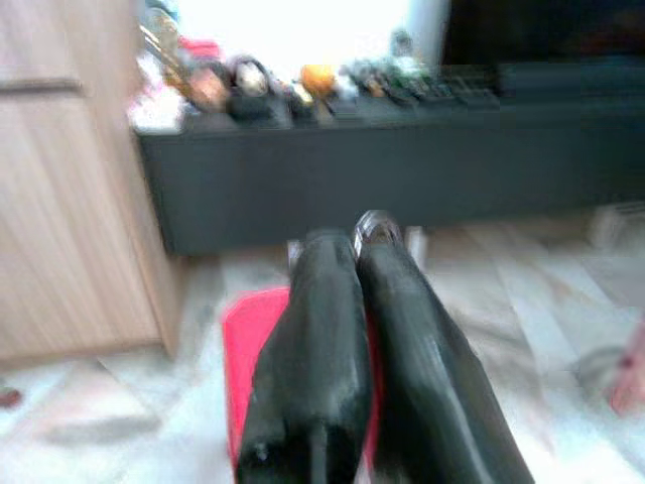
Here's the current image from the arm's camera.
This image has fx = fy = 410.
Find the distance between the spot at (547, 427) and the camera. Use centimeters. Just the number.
89.3
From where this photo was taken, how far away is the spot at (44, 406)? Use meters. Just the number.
0.925
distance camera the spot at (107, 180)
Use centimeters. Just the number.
75.7
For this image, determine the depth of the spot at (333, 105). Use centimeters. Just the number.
104.1
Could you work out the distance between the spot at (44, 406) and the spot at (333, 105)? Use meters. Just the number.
0.987
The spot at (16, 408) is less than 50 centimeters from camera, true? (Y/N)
N
